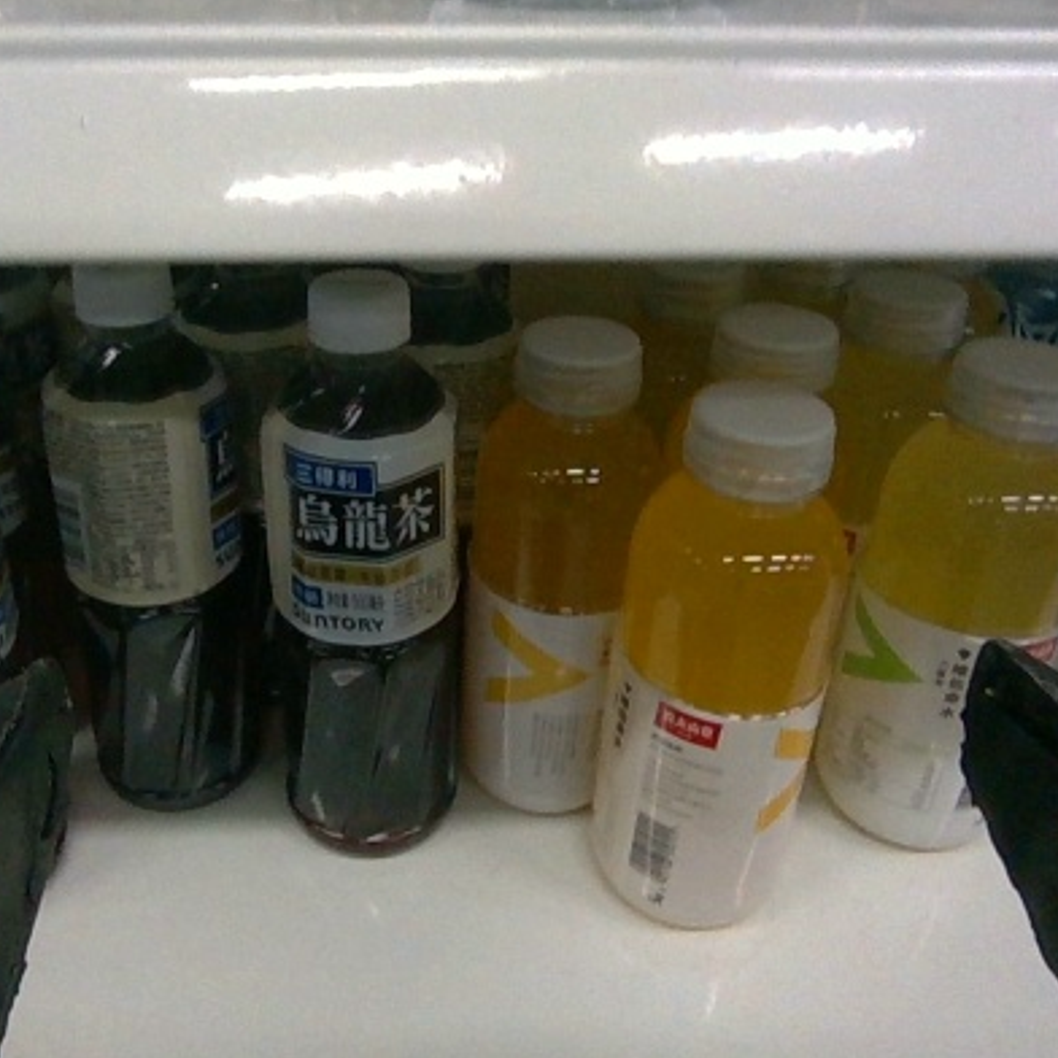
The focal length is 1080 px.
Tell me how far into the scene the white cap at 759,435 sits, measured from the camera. 294 mm
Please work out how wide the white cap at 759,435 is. 40 mm
